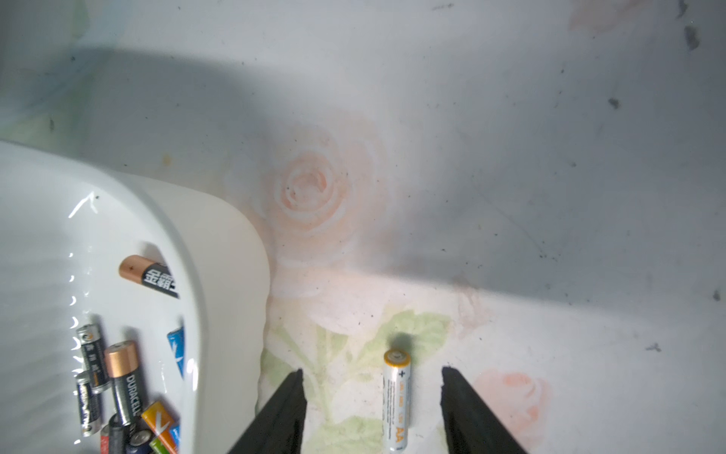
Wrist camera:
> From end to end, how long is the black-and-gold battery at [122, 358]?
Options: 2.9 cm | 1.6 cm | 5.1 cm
5.1 cm
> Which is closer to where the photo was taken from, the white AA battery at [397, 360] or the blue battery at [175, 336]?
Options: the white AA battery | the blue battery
the white AA battery
